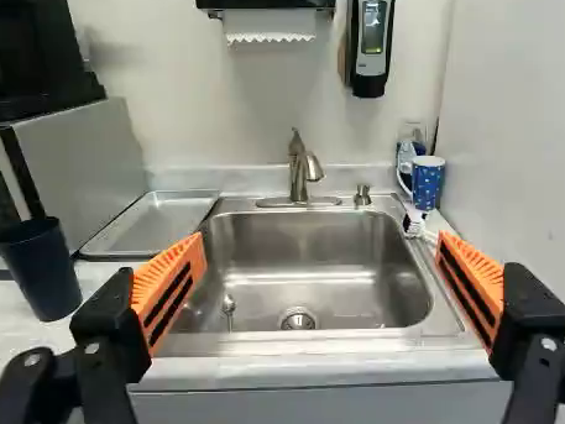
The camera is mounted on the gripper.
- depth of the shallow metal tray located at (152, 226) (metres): 0.78
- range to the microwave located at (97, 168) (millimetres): 710
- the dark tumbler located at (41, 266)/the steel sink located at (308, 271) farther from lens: steel sink
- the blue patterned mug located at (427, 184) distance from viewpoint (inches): 32
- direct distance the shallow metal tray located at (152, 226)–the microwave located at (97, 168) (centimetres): 19
